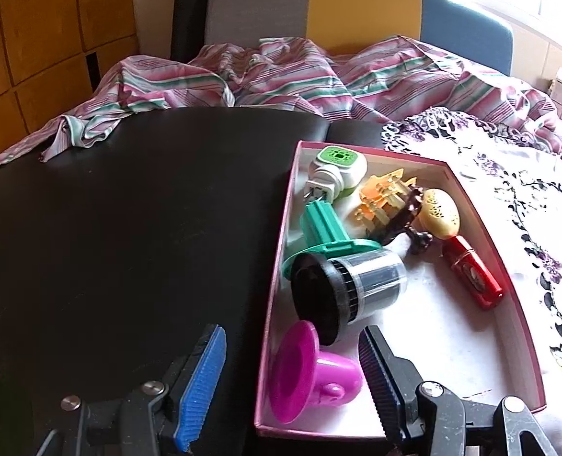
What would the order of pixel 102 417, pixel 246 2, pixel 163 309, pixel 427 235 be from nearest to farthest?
pixel 102 417, pixel 163 309, pixel 427 235, pixel 246 2

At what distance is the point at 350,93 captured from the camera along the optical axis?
0.631 meters

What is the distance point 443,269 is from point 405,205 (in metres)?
0.073

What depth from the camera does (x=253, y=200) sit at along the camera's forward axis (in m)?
0.312

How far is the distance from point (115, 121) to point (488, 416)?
0.669 meters

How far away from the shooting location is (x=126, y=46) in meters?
1.083

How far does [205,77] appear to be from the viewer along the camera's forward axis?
0.591 m

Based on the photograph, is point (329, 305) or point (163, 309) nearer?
point (329, 305)

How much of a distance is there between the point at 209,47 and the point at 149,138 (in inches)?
27.55

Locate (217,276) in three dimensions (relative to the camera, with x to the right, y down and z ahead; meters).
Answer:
(-0.053, 0.039, 0.237)

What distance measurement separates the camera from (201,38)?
0.938 m

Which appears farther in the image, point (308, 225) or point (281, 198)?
point (281, 198)

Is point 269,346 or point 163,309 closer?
point 269,346

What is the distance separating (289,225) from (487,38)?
1.073 metres

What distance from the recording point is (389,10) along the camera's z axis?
2.407 ft

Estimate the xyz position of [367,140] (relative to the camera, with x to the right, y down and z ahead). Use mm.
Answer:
(130, -134, 422)

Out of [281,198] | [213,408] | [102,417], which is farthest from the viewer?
[281,198]

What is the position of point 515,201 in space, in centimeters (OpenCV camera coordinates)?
(34.6, -4.9, 33.4)

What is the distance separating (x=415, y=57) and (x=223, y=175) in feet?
2.169

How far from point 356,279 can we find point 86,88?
4.218 feet

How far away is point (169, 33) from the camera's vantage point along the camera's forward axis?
112.9cm

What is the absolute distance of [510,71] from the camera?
0.715 metres

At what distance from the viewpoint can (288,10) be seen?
2.659ft
